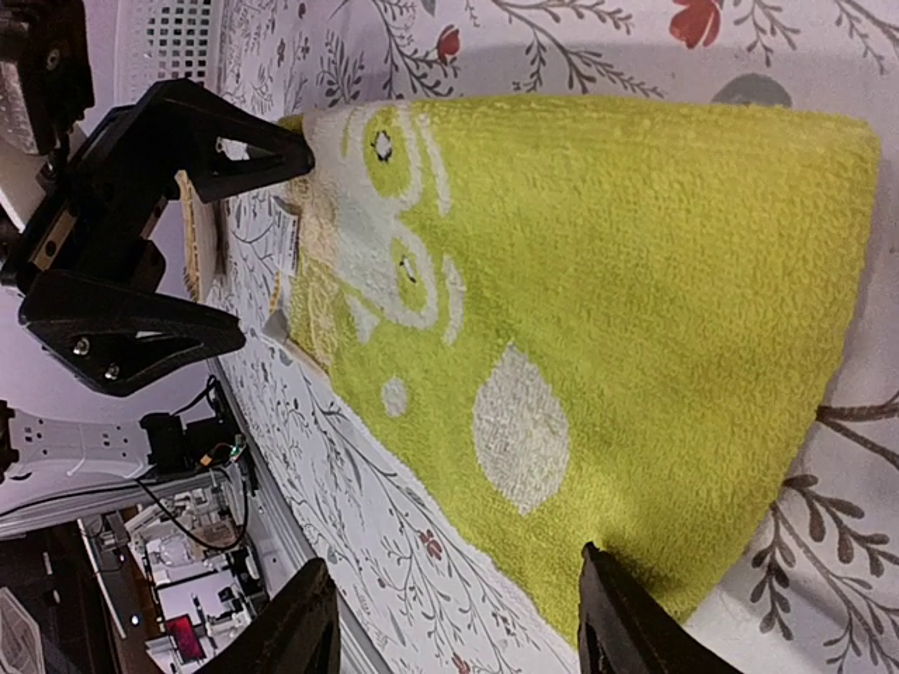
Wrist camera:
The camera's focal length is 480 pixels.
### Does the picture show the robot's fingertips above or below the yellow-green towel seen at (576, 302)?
The robot's fingertips appear below the yellow-green towel seen at (576, 302) in the picture.

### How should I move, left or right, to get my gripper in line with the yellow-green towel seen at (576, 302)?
The yellow-green towel seen at (576, 302)? right.

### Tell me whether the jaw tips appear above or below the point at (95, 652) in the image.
In the image, the jaw tips are above the point at (95, 652).

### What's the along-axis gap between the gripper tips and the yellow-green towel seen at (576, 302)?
Around 0.020m forward.

